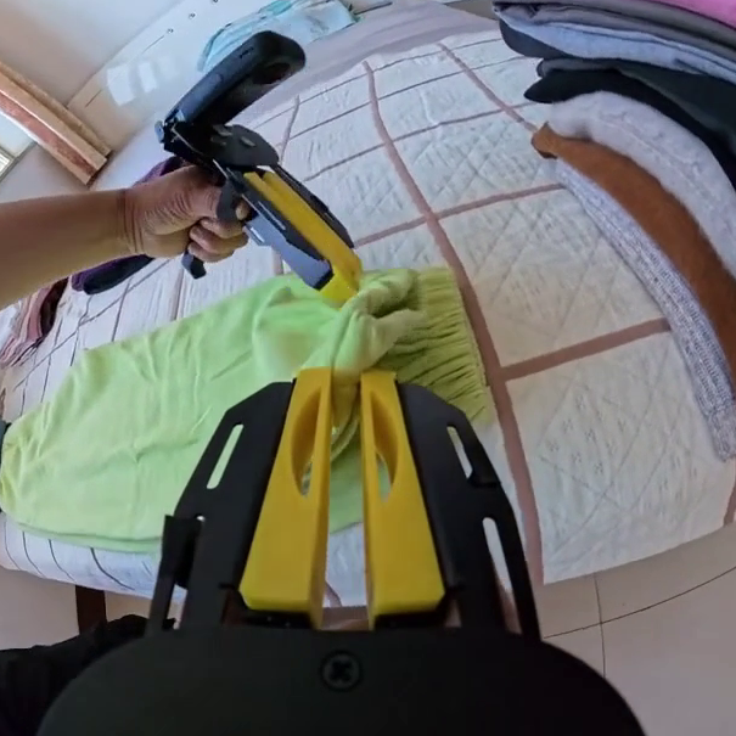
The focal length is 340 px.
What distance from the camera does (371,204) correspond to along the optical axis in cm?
31.6

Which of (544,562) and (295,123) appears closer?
(544,562)

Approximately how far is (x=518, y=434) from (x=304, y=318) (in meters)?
0.170

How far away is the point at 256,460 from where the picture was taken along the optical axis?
0.081m

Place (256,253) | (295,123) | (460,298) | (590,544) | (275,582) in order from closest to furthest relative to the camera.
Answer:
(275,582), (590,544), (460,298), (256,253), (295,123)

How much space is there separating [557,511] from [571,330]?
0.370 feet

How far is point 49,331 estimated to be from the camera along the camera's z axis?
0.603 m

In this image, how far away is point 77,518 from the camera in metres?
0.305

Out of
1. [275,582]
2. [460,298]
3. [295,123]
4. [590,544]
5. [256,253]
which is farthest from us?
[295,123]

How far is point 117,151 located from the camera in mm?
1157

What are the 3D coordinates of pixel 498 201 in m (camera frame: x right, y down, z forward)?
(0.111, -0.145, 0.266)

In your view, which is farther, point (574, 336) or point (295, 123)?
point (295, 123)

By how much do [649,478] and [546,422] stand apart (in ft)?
0.238

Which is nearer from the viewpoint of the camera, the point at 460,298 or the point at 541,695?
the point at 541,695

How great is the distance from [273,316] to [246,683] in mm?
254

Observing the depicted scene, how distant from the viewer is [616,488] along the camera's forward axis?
0.158 meters

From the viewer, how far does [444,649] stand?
0.137 feet

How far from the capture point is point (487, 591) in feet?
0.183

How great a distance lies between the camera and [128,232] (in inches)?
8.51

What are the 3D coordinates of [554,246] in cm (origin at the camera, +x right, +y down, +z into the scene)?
(13.9, -9.5, 23.0)

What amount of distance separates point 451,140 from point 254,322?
279 millimetres

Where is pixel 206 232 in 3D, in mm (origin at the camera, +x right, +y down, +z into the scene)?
(-116, -102, 226)

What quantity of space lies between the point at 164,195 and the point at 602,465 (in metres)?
0.331
